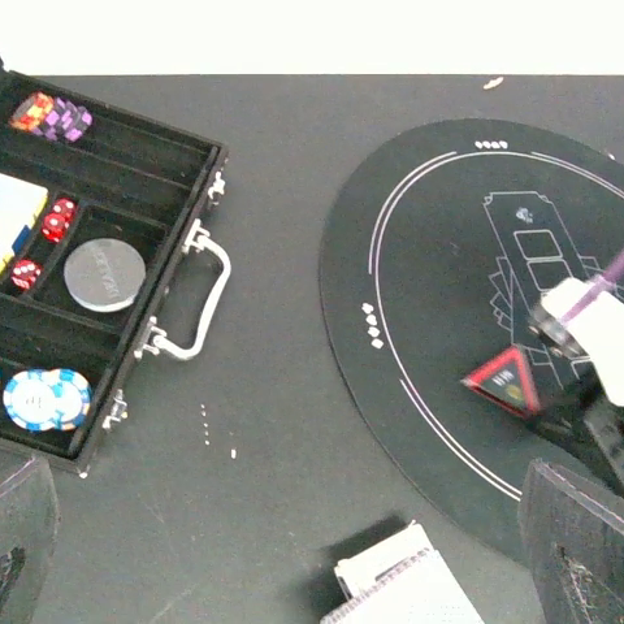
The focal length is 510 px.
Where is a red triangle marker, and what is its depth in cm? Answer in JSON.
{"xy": [505, 380], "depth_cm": 43.0}
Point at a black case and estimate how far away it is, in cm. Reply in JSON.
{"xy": [143, 178], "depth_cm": 43.1}
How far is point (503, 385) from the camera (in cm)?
42.8
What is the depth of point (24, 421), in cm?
33.2
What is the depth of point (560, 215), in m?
0.541
